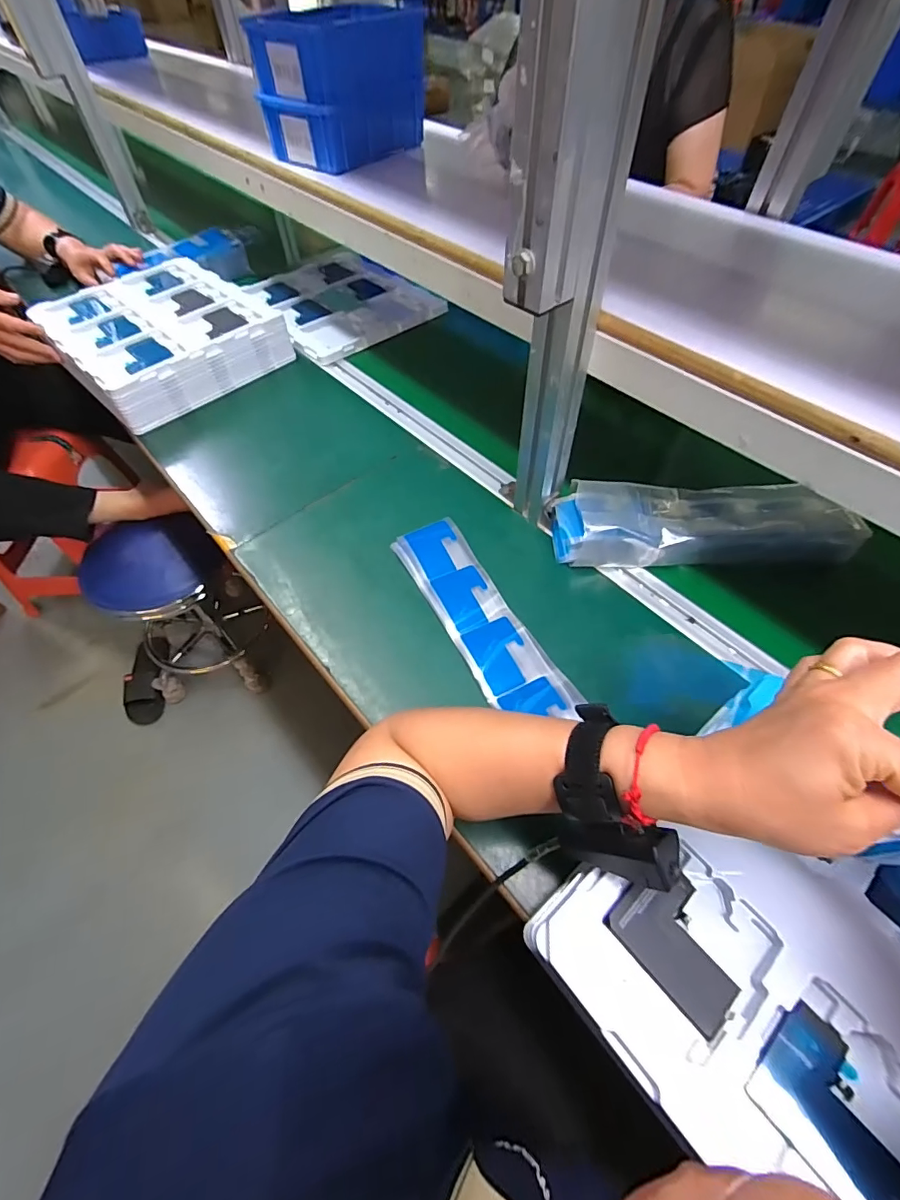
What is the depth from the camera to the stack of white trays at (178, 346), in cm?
77.3
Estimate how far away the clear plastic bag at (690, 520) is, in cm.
55.2
